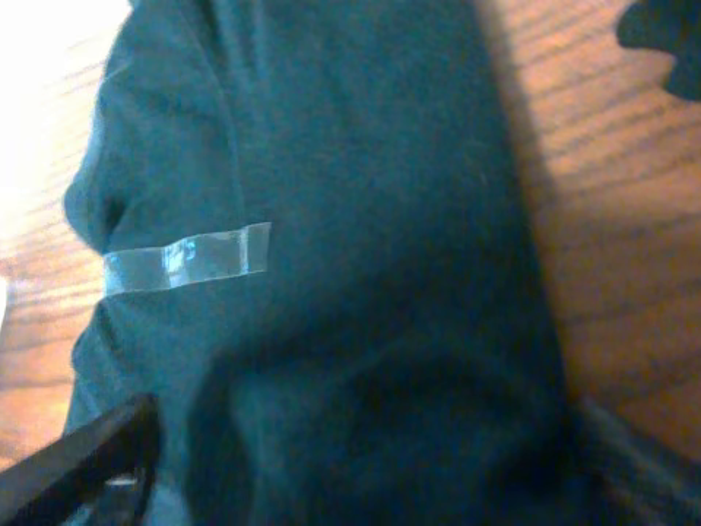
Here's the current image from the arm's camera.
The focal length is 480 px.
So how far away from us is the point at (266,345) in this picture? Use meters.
It's about 0.096 m away.
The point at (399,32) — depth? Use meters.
About 0.110 m from the camera.
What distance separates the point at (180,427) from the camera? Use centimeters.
Depth: 9.9 cm.
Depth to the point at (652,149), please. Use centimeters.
Its depth is about 10.1 cm.
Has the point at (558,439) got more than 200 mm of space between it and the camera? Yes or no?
no
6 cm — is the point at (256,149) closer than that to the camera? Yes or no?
no
